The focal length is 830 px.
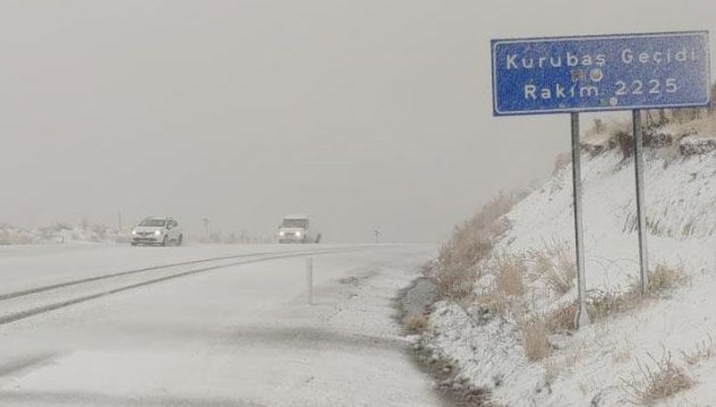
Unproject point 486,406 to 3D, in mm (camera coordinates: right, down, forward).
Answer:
(1335, 2105, 8543)

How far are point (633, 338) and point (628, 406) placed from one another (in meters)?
1.86

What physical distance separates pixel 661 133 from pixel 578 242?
7.42 metres

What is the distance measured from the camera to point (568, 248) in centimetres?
1527

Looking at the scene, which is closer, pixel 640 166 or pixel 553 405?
pixel 553 405

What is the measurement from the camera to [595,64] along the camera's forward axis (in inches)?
418

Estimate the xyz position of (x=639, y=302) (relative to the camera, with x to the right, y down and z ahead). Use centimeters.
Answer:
(330, 116, 964)

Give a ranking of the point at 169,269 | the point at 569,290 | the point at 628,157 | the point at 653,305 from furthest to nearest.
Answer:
the point at 169,269
the point at 628,157
the point at 569,290
the point at 653,305

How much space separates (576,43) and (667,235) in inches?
147

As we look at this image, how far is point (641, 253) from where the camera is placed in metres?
10.2

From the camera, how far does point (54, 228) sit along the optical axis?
52.5m

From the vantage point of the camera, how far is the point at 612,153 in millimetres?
19883

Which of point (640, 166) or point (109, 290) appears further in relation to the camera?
point (109, 290)

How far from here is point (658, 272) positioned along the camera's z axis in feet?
33.1

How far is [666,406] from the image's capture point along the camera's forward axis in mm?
6184

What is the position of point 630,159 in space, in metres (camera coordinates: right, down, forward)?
(6.00, -0.97, 18.10)

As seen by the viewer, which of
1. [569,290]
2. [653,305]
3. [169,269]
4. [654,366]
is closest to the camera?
[654,366]

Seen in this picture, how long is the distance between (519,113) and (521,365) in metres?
3.29

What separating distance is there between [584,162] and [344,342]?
11.9 m

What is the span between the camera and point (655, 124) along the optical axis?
58.4ft

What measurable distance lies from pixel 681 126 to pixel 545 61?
695 centimetres

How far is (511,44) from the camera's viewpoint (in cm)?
1075

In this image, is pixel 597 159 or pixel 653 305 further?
pixel 597 159
